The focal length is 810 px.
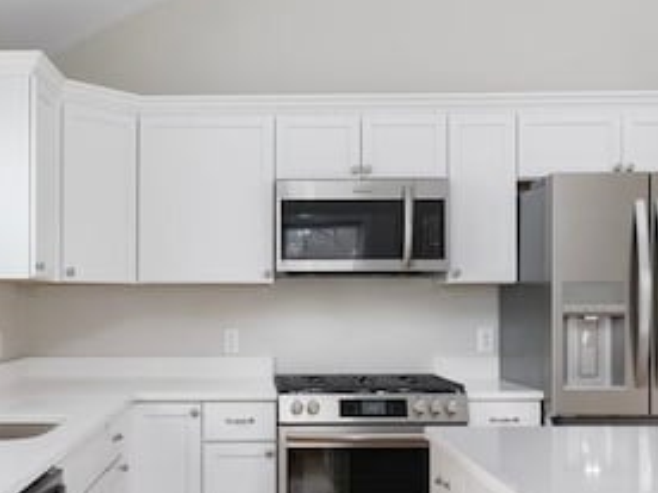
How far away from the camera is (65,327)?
397cm

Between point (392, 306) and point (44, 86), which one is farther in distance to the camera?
point (392, 306)

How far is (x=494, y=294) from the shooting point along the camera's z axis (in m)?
4.21

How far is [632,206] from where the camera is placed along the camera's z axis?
3.53 m

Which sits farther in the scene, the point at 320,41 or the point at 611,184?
the point at 320,41

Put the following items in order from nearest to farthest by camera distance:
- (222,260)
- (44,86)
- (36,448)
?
(36,448) < (44,86) < (222,260)

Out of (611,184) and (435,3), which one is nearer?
(611,184)

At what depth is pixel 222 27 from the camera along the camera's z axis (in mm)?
4168

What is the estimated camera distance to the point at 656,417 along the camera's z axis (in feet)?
11.4

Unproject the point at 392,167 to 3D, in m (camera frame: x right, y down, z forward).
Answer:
(0.27, -0.36, 3.83)

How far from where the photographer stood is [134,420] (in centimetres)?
334

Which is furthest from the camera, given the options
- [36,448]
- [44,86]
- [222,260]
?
[222,260]

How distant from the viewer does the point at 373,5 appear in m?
4.29

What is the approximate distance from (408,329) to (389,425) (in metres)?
0.80

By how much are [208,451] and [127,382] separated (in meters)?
0.66

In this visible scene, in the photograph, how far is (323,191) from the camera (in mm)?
3660

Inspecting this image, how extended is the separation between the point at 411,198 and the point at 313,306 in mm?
799

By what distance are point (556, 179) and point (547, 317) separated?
0.57 meters

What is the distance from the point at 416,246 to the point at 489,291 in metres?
0.70

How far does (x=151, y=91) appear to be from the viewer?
4099 millimetres

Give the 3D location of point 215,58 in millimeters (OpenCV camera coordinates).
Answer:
(-588, -955, 4157)

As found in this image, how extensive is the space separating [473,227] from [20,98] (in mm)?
2073

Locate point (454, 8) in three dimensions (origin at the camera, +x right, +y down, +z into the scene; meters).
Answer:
(0.61, -1.20, 4.33)
